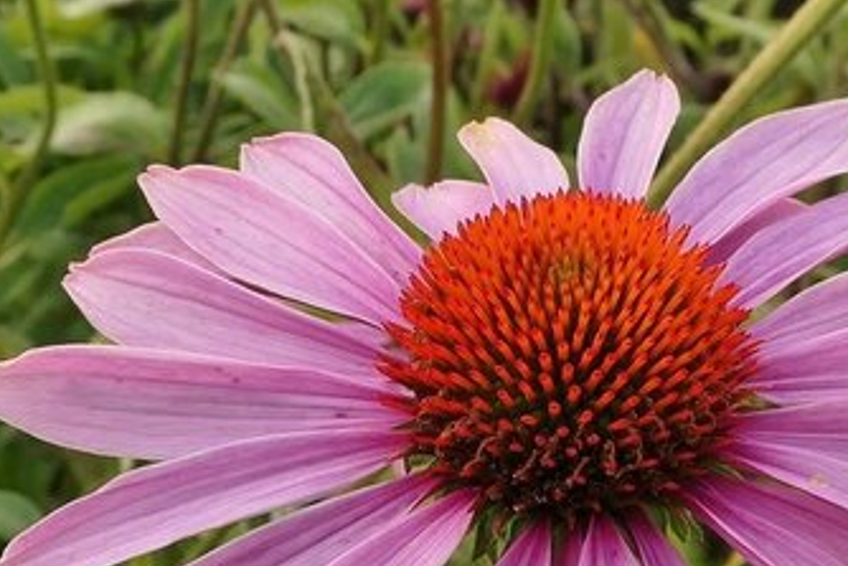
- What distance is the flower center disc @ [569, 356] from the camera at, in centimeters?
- 25.1 centimeters.
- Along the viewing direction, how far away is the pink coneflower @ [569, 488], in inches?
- 9.5 inches.
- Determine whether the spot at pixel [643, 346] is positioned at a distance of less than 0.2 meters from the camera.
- No.
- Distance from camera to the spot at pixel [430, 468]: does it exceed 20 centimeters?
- Yes.
